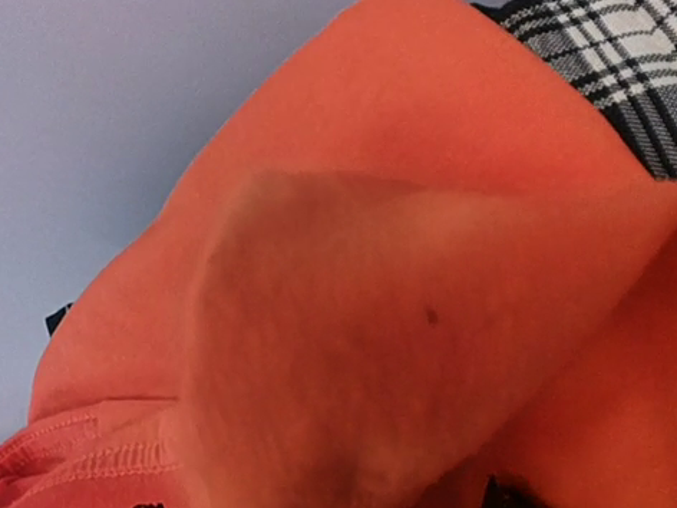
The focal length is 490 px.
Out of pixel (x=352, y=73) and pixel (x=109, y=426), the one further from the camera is pixel (x=109, y=426).
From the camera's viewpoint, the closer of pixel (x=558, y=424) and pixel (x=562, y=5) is pixel (x=558, y=424).
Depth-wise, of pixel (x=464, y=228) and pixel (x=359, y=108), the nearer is pixel (x=464, y=228).
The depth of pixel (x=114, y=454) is 14 centimetres.
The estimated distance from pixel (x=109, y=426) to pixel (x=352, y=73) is 14 centimetres.
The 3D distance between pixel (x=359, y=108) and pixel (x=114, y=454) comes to 13 centimetres.
